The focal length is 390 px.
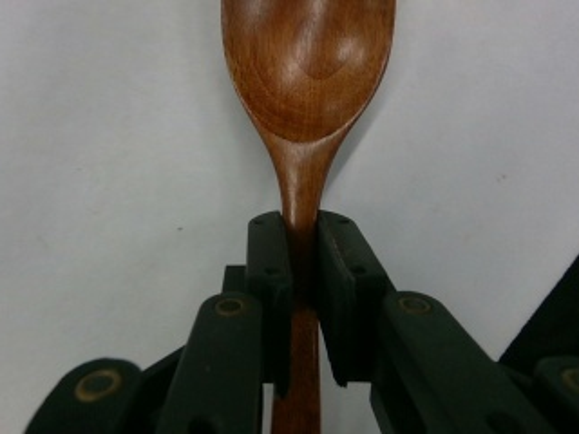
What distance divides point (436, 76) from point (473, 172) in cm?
3.1

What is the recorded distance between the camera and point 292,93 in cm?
8.9

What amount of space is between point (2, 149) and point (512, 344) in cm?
16.7

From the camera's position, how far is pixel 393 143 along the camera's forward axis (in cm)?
12.0

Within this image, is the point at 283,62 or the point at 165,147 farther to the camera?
the point at 165,147

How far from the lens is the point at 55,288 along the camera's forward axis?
114 millimetres

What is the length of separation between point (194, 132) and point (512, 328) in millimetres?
116

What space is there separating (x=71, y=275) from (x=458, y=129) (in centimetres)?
12.4

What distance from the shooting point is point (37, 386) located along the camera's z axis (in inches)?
4.54

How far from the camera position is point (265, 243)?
8.6 cm

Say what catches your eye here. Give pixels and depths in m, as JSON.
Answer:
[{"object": "spoon", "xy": [308, 82], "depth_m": 0.089}]

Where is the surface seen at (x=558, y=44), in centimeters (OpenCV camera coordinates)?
(8.0, -5.1, 12.1)

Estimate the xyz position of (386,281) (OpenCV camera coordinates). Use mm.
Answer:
(18, 12, 76)

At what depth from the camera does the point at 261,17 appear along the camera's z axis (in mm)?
87

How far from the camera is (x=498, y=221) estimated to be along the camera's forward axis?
125 millimetres

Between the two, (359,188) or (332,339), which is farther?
(359,188)

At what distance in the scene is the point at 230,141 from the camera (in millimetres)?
115
